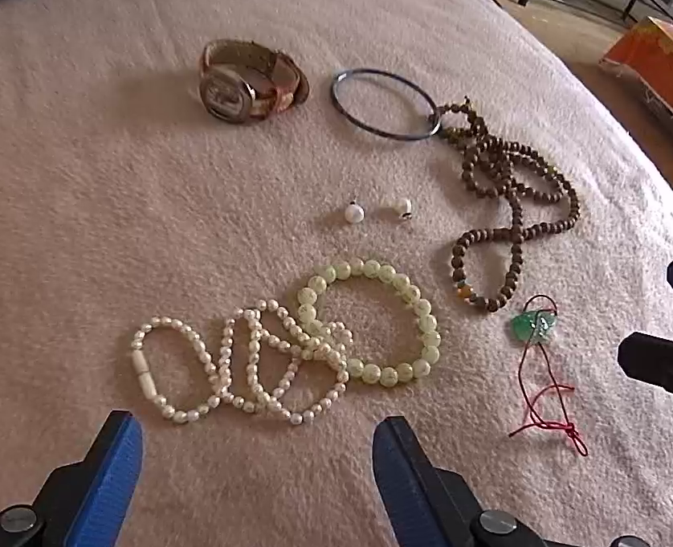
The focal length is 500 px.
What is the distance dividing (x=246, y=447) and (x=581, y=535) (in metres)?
0.158

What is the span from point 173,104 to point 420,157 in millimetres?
141

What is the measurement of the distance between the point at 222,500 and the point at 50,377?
7.5cm

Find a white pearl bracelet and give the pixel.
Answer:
(235, 366)

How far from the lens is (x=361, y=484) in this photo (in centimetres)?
16.8

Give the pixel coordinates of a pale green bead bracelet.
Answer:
(372, 322)

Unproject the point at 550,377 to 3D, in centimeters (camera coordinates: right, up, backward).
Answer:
(10.7, -4.9, -22.5)

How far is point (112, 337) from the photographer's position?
0.167 metres

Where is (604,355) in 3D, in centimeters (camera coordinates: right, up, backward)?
(15.2, -4.3, -24.6)

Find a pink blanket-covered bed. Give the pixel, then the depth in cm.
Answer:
[10, 242], 17.2 cm

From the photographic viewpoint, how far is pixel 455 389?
0.202m

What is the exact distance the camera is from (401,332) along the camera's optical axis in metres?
0.211

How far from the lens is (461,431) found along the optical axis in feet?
0.634

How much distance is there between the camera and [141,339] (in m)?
0.169

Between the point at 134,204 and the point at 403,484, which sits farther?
the point at 134,204

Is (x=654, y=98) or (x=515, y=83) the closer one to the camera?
(x=515, y=83)

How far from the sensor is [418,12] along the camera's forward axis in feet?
1.359

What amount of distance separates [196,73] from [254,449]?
0.699 feet

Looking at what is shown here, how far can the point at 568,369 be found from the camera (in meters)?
0.231

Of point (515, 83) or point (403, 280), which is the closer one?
point (403, 280)
